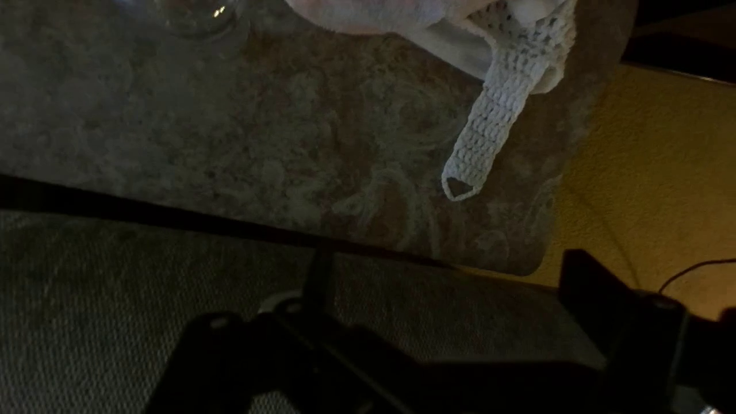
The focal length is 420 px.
Depth reading at the point at x=448, y=227 (cm)? Just the number.
Answer: 40.9
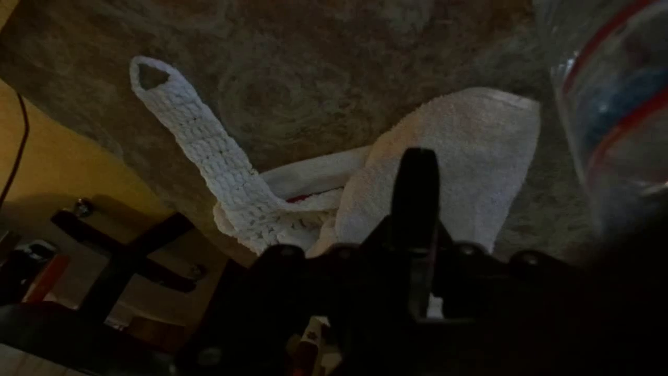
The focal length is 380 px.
Depth reading at the point at x=283, y=187 (cm)? Just the number.
Answer: 29.1
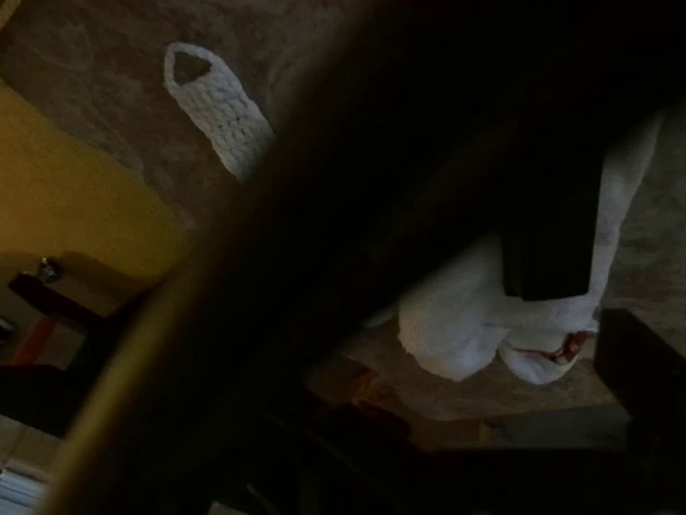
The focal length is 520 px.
Depth reading at the point at x=58, y=265 (cm)? Just the number.
Answer: 162.5
